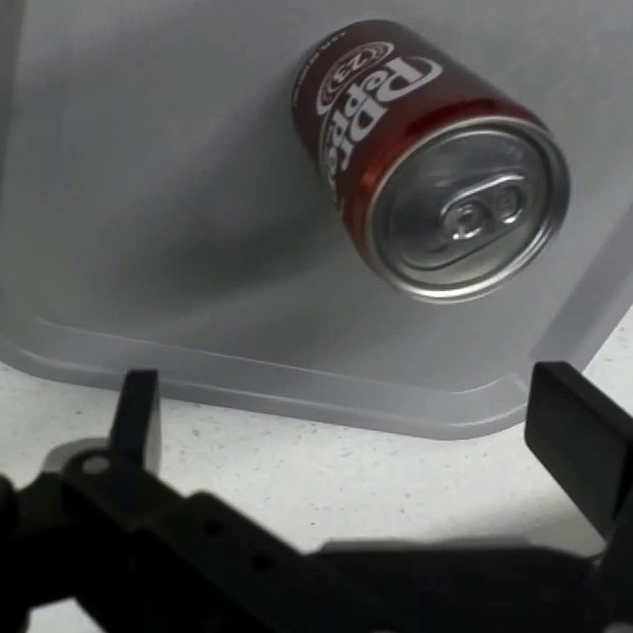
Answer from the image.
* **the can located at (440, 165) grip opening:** 5.5 centimeters.
